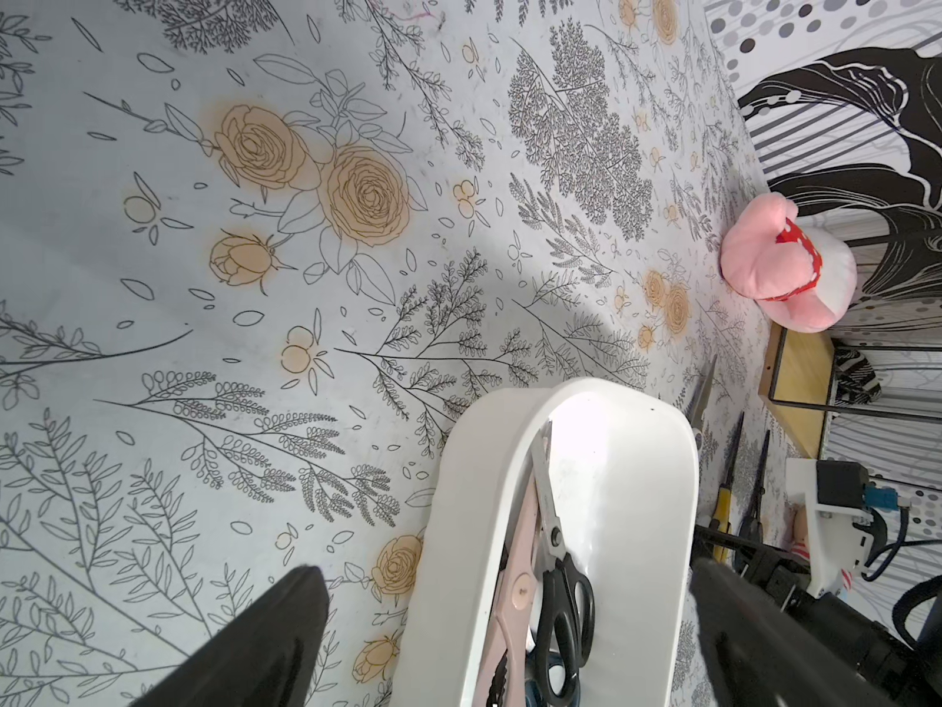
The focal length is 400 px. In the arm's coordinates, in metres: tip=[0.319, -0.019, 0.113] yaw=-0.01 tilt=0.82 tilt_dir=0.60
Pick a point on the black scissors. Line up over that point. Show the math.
Black scissors: pixel (566, 624)
Spot straight below the gripper: (346, 474)
Error right in the picture ≈ 0.115 m
Error up in the picture ≈ -0.100 m
Picture right, in the arm's axes = (cos(yaw), sin(yaw)) = (cos(-0.01), sin(-0.01)) = (1.000, -0.010)
Picture up, in the arm's axes = (-sin(yaw), cos(yaw)) = (0.010, 1.000)
Move = error right · picture right + error up · picture up = 0.115 · (1.000, -0.010) + (-0.100) · (0.010, 1.000) = (0.114, -0.101) m
Target = tip + move = (0.319, -0.019) + (0.114, -0.101) = (0.433, -0.120) m
Length of the move = √(0.114² + (-0.101)²) = 0.152 m
Lined up before moving (within 0.02 m)? 0.152 ≥ 0.02, so no
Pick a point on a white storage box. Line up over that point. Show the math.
White storage box: pixel (625, 455)
Spot straight below the gripper: (346, 474)
Error right in the picture ≈ 0.176 m
Error up in the picture ≈ -0.018 m (measured parallel to the ground, though from here the point appears above the landing spot)
Picture right, in the arm's axes = (cos(yaw), sin(yaw)) = (cos(-0.01), sin(-0.01)) = (1.000, -0.010)
Picture up, in the arm's axes = (-sin(yaw), cos(yaw)) = (0.010, 1.000)
Move = error right · picture right + error up · picture up = 0.176 · (1.000, -0.010) + (-0.018) · (0.010, 1.000) = (0.176, -0.020) m
Target = tip + move = (0.319, -0.019) + (0.176, -0.020) = (0.495, -0.039) m
Length of the move = √(0.176² + (-0.020)²) = 0.177 m
Lined up before moving (within 0.02 m)? 0.177 ≥ 0.02, so no
